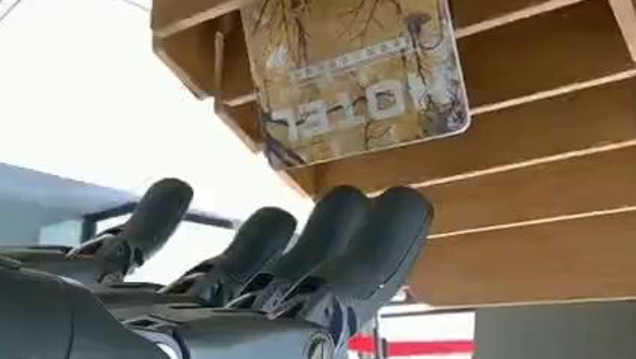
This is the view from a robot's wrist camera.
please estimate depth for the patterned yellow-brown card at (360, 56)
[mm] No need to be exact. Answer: 140
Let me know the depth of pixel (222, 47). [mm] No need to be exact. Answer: 164
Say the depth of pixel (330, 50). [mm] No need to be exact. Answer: 143
